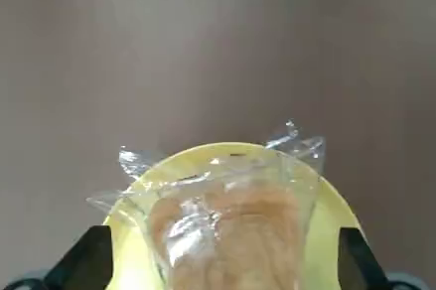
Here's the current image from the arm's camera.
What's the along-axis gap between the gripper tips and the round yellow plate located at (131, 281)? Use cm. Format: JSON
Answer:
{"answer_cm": 9.4}
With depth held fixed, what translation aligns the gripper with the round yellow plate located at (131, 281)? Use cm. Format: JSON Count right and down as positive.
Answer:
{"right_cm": -7.2, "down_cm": 8.0}
